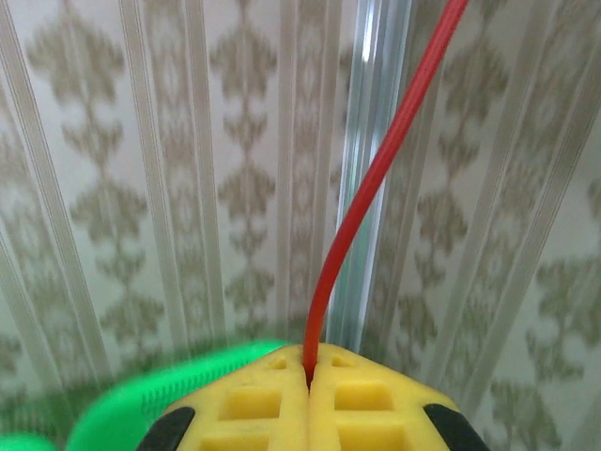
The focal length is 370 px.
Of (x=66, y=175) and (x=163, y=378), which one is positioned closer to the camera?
(x=66, y=175)

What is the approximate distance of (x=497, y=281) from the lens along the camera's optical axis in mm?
332

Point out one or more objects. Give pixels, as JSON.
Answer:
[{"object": "red cable", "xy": [376, 178]}]

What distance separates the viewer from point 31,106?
0.964 ft

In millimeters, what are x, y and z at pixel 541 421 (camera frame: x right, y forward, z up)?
(207, 316, -171)

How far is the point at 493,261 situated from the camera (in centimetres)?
33.2

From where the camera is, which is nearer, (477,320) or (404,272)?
(477,320)

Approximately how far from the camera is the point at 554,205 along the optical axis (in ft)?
0.90

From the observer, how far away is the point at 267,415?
0.07 meters

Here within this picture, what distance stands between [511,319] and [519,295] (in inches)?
1.05

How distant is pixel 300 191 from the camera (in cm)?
44.9

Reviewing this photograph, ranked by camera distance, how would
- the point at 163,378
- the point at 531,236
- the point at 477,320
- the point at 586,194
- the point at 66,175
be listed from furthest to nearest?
the point at 163,378, the point at 477,320, the point at 66,175, the point at 531,236, the point at 586,194

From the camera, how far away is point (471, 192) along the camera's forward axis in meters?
0.34

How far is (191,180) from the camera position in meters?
0.38

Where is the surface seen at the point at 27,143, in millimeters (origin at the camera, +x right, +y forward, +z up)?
(-231, 303, 69)

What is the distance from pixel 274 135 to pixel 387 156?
0.35 metres

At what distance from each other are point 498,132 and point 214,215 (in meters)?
0.29

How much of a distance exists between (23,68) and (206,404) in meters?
0.33
